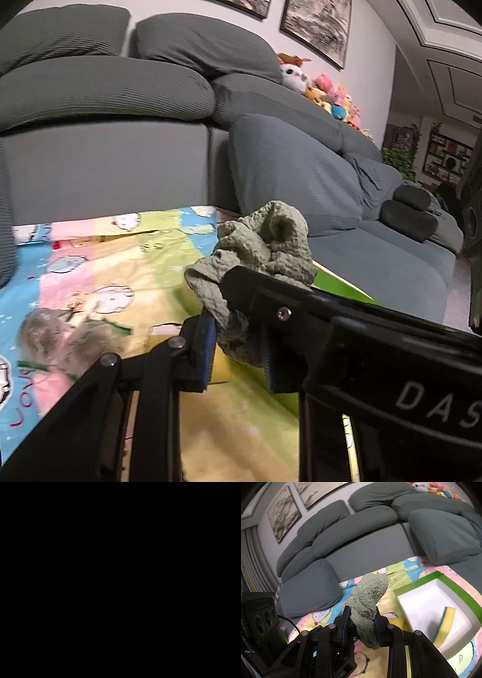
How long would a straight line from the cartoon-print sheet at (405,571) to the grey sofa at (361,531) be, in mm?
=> ~379 millimetres
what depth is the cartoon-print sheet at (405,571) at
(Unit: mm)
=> The depth is 513 millimetres.
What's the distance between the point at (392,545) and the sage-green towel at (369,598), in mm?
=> Approximately 577 millimetres.
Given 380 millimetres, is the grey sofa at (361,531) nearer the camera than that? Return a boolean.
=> false
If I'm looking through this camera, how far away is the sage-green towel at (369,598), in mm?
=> Approximately 101 millimetres.
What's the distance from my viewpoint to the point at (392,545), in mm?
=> The depth is 562 millimetres.
